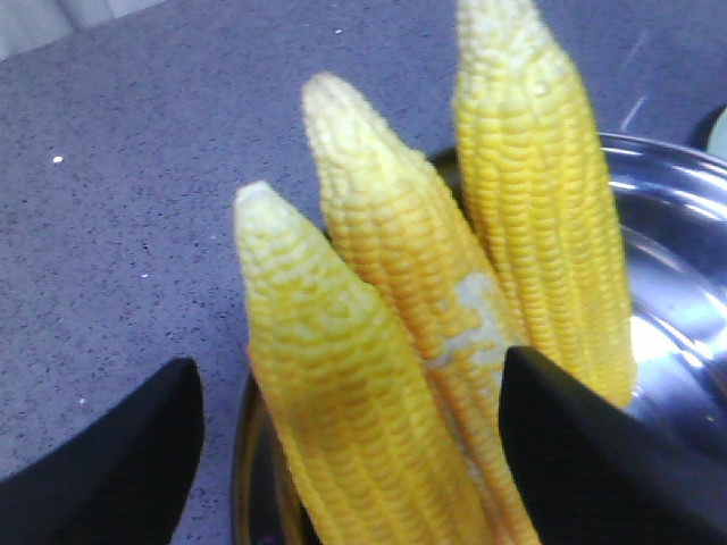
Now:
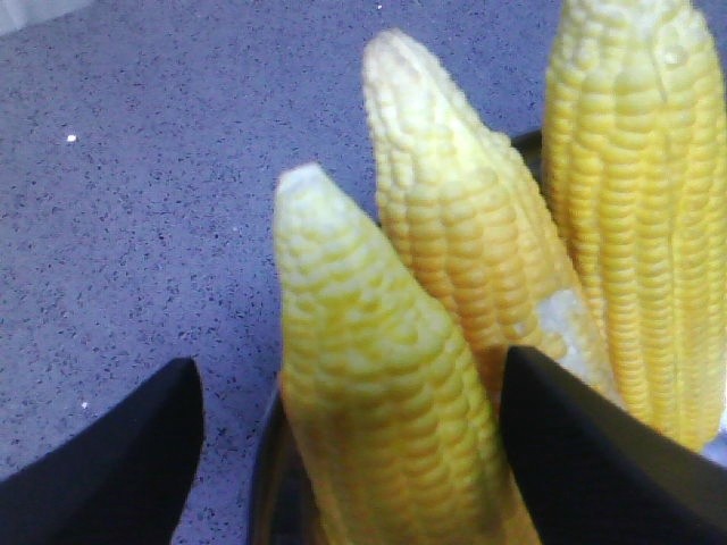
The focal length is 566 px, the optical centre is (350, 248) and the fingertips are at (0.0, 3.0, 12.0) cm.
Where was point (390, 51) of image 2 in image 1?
[322, 90]
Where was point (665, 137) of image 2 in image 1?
[541, 151]
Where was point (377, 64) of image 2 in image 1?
[313, 100]
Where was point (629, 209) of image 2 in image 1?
[523, 207]
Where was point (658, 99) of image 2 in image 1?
[531, 121]
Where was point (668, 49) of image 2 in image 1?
[536, 82]
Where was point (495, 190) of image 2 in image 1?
[413, 195]
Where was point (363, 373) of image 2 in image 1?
[307, 340]
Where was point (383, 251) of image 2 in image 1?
[320, 246]
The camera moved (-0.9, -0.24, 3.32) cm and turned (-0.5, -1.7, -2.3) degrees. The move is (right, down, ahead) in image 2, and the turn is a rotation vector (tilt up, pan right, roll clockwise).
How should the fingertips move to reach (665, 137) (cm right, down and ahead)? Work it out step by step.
Match in image 1: (541, 151)
Lens distortion: small
With the camera's turn undone = (541, 151) rotated by (0.5, 1.7, 2.3) degrees = (564, 153)
Parallax in x = 564 − 665 = -101 px
Pixels from centre = 564 − 350 = 214 px
Depth = (focal length × move right − pixels from centre × move ahead) / parallax = (566 × (-0.9) − 214 × 3.32) / (-101) = (-509.4 − 710.48) / (-101) = -1219.88 / (-101) = 12.1 cm
Right of the camera = (x − centre x) × depth / focal length = (665 − 350) × 12.1 / 566 = 6.7 cm
Down from the camera = (y − centre y) × depth / focal length = (137 − 248) × 12.1 / 566 = -2.4 cm
Offset = (right, down, depth) − fingertips = (6.7, -2.4, 12.1) − (0.0, 3.0, 12.0) = (6.7, -5.4, 0.1) cm
Between the fingers? no
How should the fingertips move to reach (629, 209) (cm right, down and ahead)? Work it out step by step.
Match in image 1: (523, 207)
Lens distortion: small
With the camera's turn undone = (523, 207) rotated by (0.5, 1.7, 2.3) degrees = (543, 209)
Parallax in x = 543 − 629 = -86 px
Pixels from centre = 543 − 350 = 193 px
Depth = (focal length × move right − pixels from centre × move ahead) / parallax = (566 × (-0.9) − 193 × 3.32) / (-86) = (-509.4 − 640.76) / (-86) = -1150.16 / (-86) = 13.4 cm
Right of the camera = (x − centre x) × depth / focal length = (629 − 350) × 13.4 / 566 = 6.6 cm
Down from the camera = (y − centre y) × depth / focal length = (209 − 248) × 13.4 / 566 = -0.9 cm
Offset = (right, down, depth) − fingertips = (6.6, -0.9, 13.4) − (0.0, 3.0, 12.0) = (6.6, -3.9, 1.4) cm
Between the fingers? no
